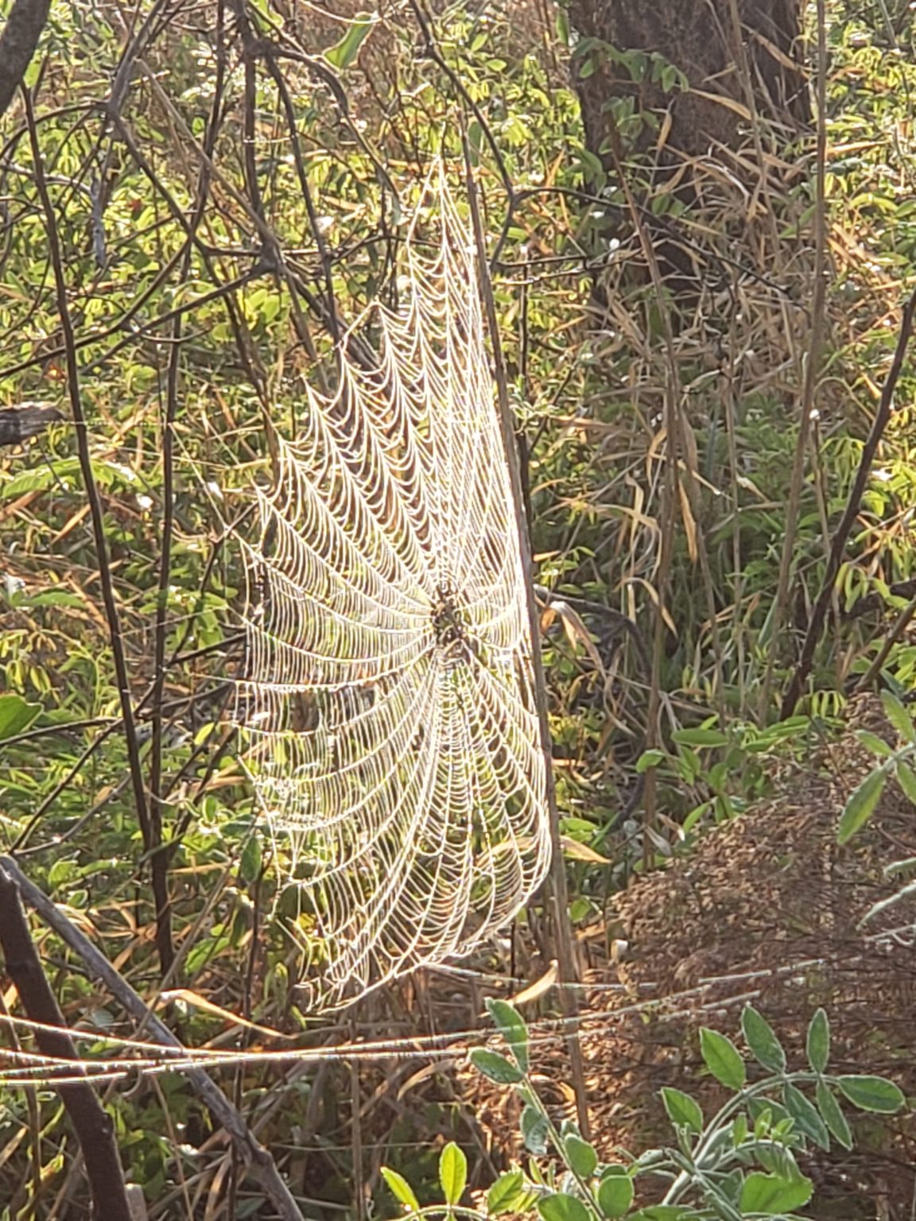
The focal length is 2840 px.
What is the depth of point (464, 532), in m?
1.963
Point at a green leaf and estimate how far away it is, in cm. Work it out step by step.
Position in the image: (860, 804)
Opposite edges: (838, 843), (881, 769)
Size in pixels = sqrt((881 - 838)^2 + (843 - 769)^2) = 86 px
Physical size ≈ 3.9 cm
Distance from the camera = focal length * physical size / size in pixels = 2840 * 3.9 / 86 = 128.8 cm
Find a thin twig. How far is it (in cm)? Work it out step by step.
Position in the image: (535, 658)
Opposite edges: (462, 138), (587, 1134)
Size in pixels = sqrt((587 - 462)^2 + (1134 - 138)^2) = 1004 px
Physical size ≈ 54.0 cm
Distance from the camera = focal length * physical size / size in pixels = 2840 * 54.0 / 1004 = 152.7 cm
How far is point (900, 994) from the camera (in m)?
1.507
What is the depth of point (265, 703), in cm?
190.7
